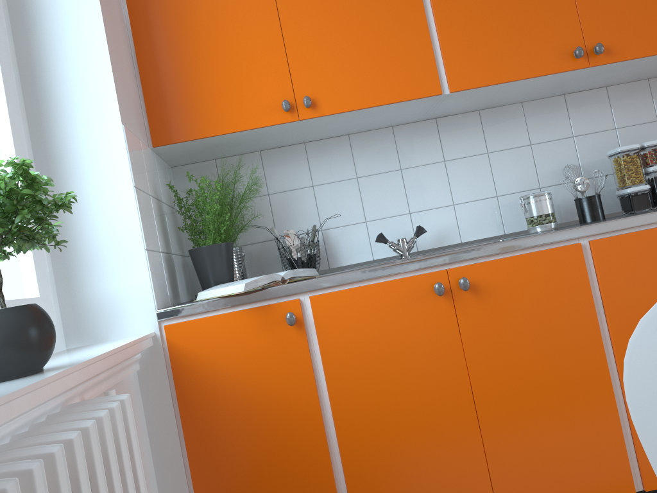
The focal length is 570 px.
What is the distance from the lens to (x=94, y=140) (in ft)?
5.42

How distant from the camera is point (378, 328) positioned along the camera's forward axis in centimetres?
165

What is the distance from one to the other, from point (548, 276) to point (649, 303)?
0.31 m

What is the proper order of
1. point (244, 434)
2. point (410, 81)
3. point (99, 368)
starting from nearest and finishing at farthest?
point (99, 368) < point (244, 434) < point (410, 81)

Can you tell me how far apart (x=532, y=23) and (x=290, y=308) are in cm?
136

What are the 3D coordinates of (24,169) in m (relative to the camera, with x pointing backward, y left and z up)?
(-1.02, 0.52, 0.13)

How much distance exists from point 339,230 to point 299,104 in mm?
578

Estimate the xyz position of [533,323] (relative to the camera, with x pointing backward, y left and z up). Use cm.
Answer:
(-167, -65, -24)

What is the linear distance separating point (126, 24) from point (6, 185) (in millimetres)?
1138

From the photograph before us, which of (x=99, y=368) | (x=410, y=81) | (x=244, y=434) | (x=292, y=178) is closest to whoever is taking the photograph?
(x=99, y=368)

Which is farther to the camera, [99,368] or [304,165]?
[304,165]

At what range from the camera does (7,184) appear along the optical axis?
98cm

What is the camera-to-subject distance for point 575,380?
1665 millimetres

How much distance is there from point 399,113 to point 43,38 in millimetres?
1236

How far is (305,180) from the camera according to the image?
2.35m

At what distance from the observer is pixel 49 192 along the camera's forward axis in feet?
5.38

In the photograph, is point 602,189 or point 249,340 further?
point 602,189

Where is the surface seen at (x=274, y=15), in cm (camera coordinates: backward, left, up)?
(-201, 13, 79)

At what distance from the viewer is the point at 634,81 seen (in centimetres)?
242

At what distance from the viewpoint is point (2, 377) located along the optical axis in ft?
3.22

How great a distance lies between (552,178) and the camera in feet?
7.83

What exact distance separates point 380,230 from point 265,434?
40.4 inches

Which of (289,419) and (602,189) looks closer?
(289,419)
